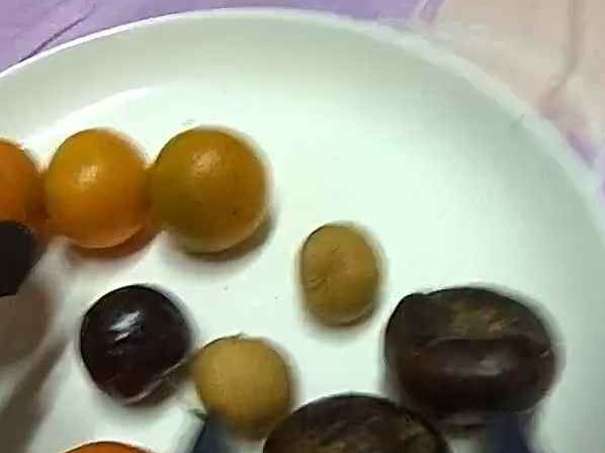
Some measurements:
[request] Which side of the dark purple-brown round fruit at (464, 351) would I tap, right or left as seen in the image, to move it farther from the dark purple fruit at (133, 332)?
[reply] left
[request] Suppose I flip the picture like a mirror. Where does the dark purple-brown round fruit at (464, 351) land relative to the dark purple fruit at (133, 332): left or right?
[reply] left
